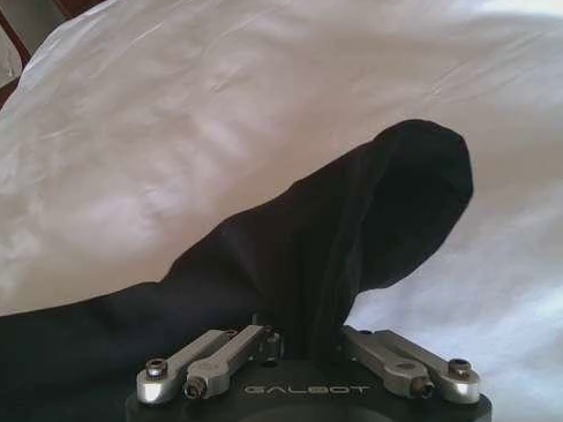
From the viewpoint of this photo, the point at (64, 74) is 39.9 in away.
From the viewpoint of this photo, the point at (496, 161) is 12.4 in away.
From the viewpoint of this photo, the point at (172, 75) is 27.6 in away.
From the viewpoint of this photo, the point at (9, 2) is 99.1 in away.
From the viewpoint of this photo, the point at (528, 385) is 8.5 in away.
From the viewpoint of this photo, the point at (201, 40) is 29.1 in away.
